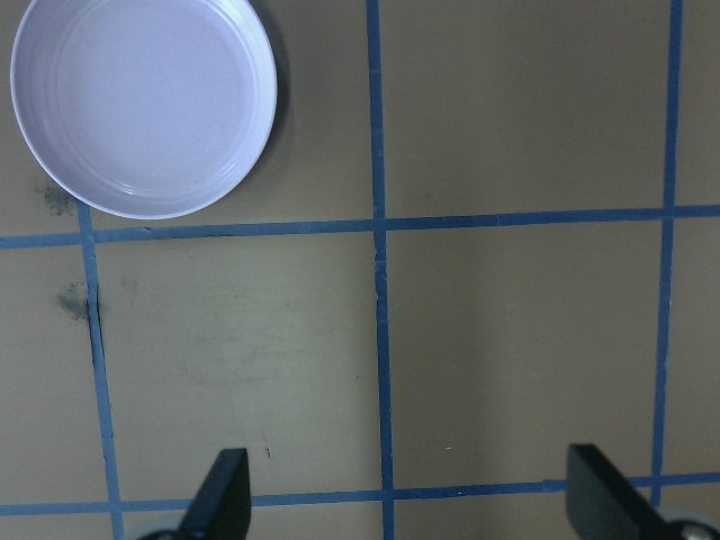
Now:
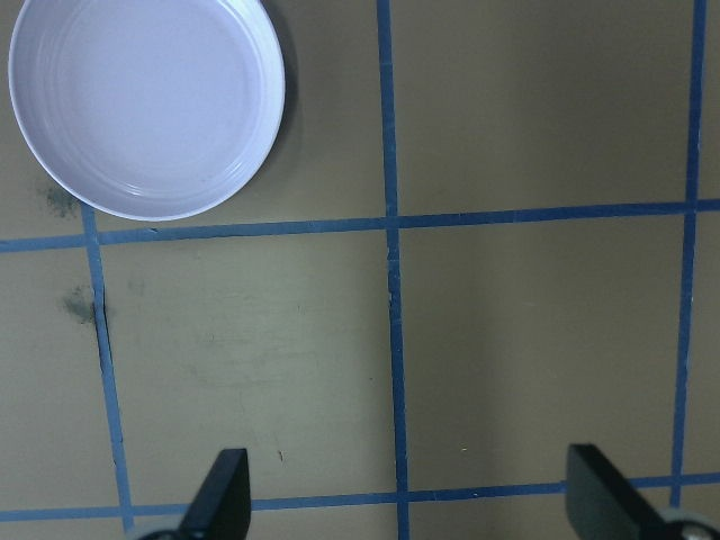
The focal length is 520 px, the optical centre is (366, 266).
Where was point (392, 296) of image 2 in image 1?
[378, 296]
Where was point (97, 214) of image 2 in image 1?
[92, 212]
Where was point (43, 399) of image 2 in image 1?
[35, 394]
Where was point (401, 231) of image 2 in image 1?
[387, 233]
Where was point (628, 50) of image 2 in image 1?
[607, 61]
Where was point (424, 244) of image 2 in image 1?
[411, 246]
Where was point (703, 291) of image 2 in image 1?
[681, 295]
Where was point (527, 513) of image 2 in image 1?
[510, 512]
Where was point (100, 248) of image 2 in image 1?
[95, 245]
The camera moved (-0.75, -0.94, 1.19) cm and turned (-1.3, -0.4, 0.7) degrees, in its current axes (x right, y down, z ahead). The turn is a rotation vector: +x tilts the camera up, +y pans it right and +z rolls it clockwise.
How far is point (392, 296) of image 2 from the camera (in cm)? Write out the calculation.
Match in image 1: (378, 296)
Lens distortion: small
Corrected for the turn = (378, 296) rotated by (1.3, 0.4, -0.7) degrees = (382, 284)
Disparity in y = 284 - 296 = -12 px
Pixels from centre = 284 - 266 = 18 px
Depth = (focal length · move down - pixels from centre · move ahead) / disparity = (520 · (-0.94) - 18 · 1.19) / (-12) = (-488.8 - 21.42) / (-12) = -510.22 / (-12) = 42.5 cm
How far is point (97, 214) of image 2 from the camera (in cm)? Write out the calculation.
Match in image 1: (92, 212)
Lens distortion: small
Corrected for the turn = (92, 212) rotated by (1.3, 0.4, -0.7) degrees = (95, 204)
Disparity in y = 204 - 214 = -10 px
Pixels from centre = 204 - 266 = -62 px
Depth = (focal length · move down - pixels from centre · move ahead) / disparity = (520 · (-0.94) - (-62) · 1.19) / (-10) = (-488.8 - (-73.78)) / (-10) = -415.02 / (-10) = 41.5 cm
